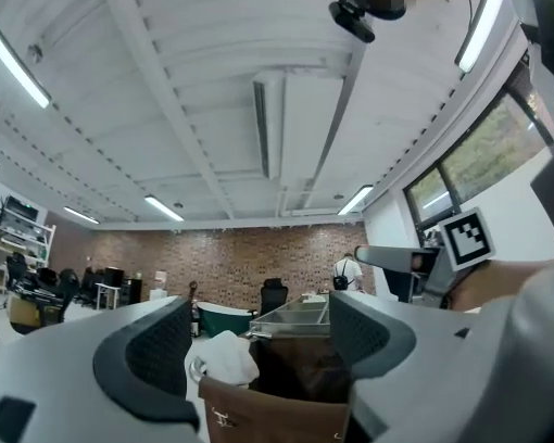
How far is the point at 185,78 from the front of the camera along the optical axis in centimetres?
107.4

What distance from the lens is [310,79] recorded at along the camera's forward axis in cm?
101.0

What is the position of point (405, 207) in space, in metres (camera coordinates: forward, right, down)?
(2.892, 2.617, -0.246)

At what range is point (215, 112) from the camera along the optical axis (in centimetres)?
151.1

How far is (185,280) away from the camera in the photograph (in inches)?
140.45

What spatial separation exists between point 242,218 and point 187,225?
150.7 centimetres

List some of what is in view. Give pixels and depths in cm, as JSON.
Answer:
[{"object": "brick wall", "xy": [243, 265], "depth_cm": 377.6}]

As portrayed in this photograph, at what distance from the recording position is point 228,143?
198.7cm

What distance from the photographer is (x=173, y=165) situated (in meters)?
2.213

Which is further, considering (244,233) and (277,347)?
(244,233)

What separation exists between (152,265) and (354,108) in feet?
17.452

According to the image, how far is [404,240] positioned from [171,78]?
4.280 meters

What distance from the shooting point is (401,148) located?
224.0 centimetres

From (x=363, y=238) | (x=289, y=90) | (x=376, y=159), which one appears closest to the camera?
(x=289, y=90)

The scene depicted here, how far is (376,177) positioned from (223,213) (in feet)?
11.694

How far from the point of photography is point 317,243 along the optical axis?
401.6 cm

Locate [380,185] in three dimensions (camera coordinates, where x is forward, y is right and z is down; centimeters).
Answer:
(320.3, 224.8, -75.9)

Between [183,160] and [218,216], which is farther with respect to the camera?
[218,216]
